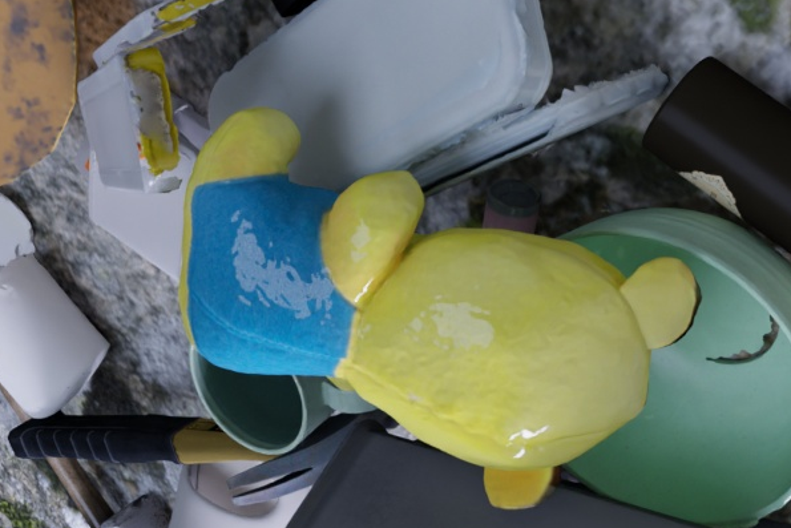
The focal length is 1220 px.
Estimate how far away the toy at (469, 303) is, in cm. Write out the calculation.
Edges: (184, 227), (647, 401)
Physical size across the view ~ 20.9 cm
Apparent size = sqrt((647 - 184)**2 + (401 - 227)**2) = 495 px
Depth = focal length * physical size / apparent size = 1220 * 20.9 / 495 = 51.5 cm
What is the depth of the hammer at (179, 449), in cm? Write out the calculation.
Edges: (13, 429), (397, 427)
Physical size across the view ~ 24.7 cm
Apparent size = sqrt((397 - 13)**2 + (429 - 427)**2) = 384 px
Depth = focal length * physical size / apparent size = 1220 * 24.7 / 384 = 78.5 cm
